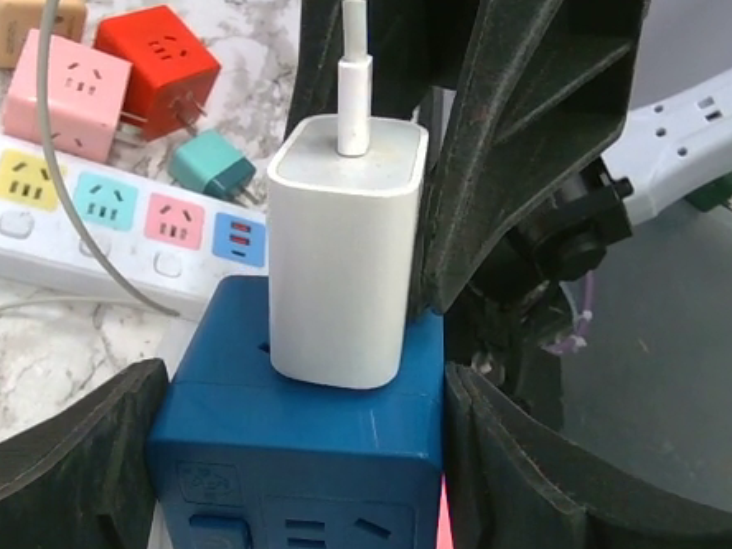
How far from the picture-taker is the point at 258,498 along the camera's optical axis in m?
0.12

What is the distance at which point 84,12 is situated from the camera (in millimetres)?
408

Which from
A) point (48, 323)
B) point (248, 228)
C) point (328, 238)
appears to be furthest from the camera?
point (248, 228)

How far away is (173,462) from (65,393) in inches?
9.76

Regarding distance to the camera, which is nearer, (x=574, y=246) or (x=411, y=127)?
(x=411, y=127)

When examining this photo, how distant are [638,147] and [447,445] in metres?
0.34

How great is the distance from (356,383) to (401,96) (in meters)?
0.09

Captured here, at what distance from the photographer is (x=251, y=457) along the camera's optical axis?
12.0 centimetres

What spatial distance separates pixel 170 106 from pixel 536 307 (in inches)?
13.25

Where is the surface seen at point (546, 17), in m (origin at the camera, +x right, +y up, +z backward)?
(0.034, 0.049, -0.127)

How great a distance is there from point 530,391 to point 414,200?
430 millimetres

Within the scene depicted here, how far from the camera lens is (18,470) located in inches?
3.25

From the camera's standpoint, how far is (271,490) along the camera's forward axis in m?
0.12

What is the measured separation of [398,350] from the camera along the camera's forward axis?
0.429 ft

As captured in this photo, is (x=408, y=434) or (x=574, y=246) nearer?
(x=408, y=434)

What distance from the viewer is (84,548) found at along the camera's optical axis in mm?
95

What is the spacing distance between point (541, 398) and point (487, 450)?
0.43 meters

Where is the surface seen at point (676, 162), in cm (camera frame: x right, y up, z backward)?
(18.9, 6.8, -40.6)

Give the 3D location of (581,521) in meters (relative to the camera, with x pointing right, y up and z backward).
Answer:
(0.023, -0.026, -0.068)

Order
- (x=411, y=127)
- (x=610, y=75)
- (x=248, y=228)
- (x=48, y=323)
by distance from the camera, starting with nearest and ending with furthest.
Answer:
1. (x=411, y=127)
2. (x=610, y=75)
3. (x=48, y=323)
4. (x=248, y=228)

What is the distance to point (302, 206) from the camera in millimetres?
110

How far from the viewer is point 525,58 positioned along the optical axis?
130 mm

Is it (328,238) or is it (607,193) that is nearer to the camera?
(328,238)
